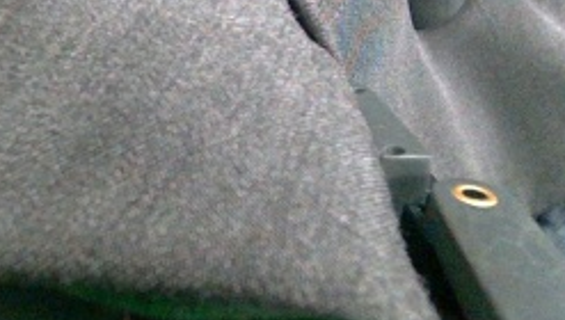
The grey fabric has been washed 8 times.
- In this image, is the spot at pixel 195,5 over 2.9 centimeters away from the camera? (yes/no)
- Yes.
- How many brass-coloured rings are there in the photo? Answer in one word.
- One
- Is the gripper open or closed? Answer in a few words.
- It can't be clearly told.
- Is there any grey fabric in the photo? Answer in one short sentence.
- Yes, there is grey fabric in the photo.
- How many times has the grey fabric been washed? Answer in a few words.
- 8 times
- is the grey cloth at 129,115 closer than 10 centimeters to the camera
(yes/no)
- Yes.
